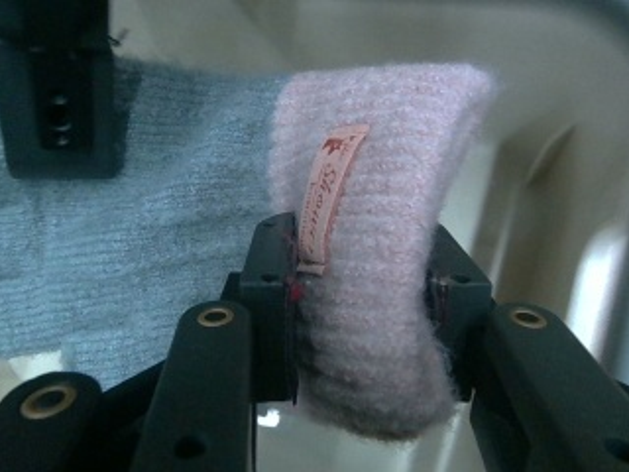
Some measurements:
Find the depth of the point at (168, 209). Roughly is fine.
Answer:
11 cm
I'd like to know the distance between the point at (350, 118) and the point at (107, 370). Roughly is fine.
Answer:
9 cm
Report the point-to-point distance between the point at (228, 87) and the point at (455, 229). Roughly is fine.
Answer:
10 cm
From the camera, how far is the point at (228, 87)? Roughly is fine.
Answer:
12 cm
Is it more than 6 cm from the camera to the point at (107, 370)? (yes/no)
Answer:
yes
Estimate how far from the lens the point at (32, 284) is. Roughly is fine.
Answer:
11 cm
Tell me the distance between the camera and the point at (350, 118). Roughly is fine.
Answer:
10 cm
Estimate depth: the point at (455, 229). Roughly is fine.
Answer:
17 cm
